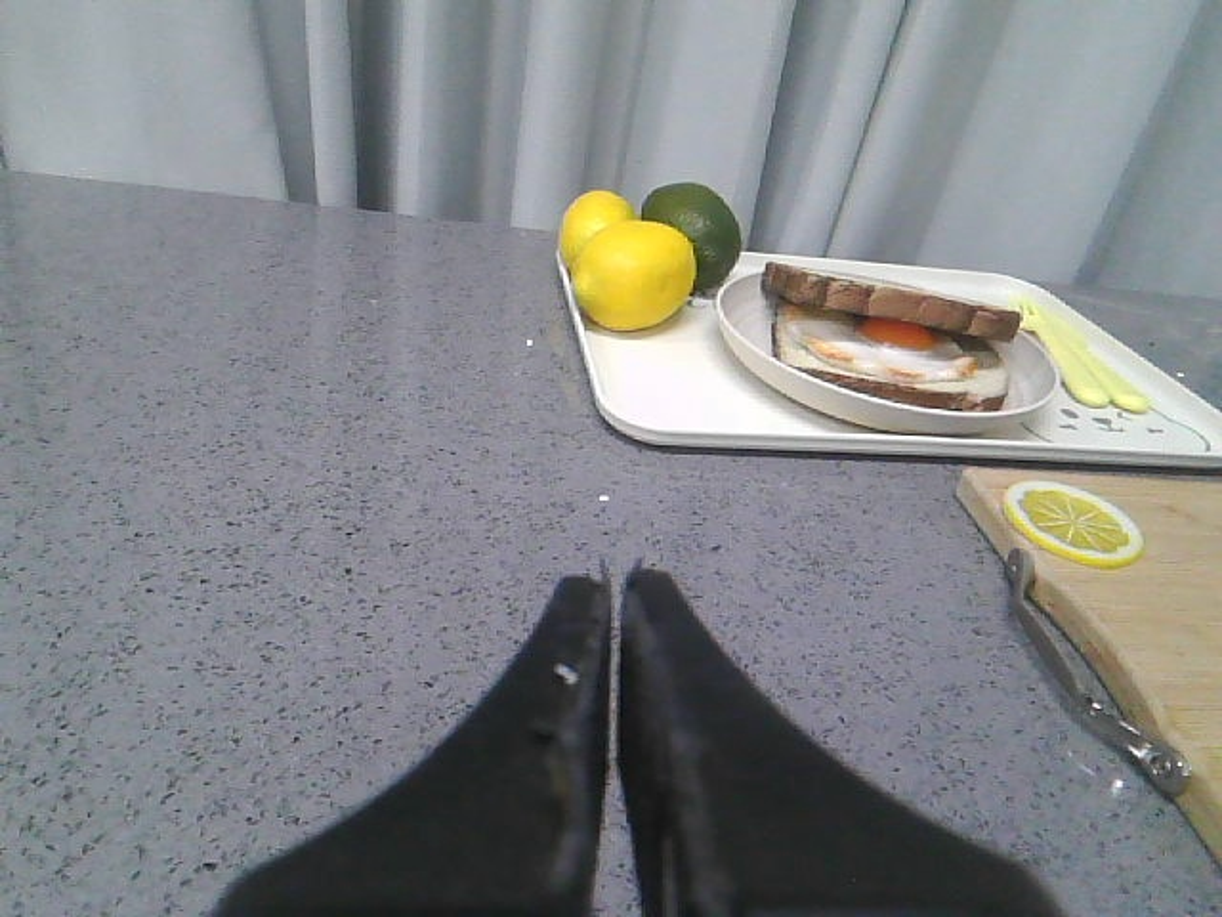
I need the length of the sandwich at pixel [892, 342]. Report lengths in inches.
About 5.3 inches.
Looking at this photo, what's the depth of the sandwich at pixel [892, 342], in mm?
About 526 millimetres.
